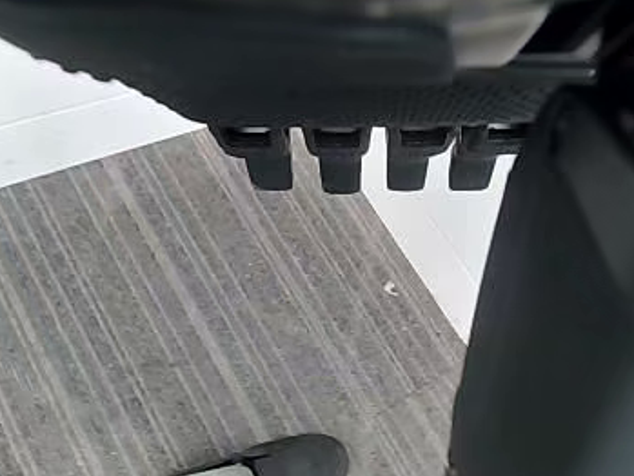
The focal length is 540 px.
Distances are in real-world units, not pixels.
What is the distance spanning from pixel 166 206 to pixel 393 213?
0.890 ft

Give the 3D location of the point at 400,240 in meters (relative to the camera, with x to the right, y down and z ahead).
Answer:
(0.109, 0.004, 0.689)

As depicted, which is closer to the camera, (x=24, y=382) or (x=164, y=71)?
(x=164, y=71)

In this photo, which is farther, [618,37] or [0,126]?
[0,126]

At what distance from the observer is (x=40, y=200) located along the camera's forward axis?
24.70 inches

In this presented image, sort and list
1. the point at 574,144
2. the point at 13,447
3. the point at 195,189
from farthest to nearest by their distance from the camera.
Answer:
the point at 195,189 → the point at 13,447 → the point at 574,144

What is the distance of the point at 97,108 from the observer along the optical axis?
608 mm

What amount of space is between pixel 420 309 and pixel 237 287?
0.222m

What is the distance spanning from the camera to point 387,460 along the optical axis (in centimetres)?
55.9

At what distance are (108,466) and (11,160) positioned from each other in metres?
0.334

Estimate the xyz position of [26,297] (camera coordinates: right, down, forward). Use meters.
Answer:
(-0.300, 0.063, 0.588)

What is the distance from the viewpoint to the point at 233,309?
0.611 meters

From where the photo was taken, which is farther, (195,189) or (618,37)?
(195,189)

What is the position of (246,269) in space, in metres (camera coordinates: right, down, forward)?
(-0.080, 0.038, 0.635)

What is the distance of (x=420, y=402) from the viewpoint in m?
0.597

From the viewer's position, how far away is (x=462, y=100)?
6.4 cm

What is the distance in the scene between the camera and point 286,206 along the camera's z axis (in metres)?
0.684

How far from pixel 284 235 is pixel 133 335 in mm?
204

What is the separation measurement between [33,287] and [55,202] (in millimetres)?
99

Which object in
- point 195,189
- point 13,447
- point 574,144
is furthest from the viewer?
point 195,189

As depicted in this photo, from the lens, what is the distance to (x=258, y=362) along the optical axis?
589 millimetres

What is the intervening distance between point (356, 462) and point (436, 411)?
111 millimetres

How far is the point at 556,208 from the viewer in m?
0.048
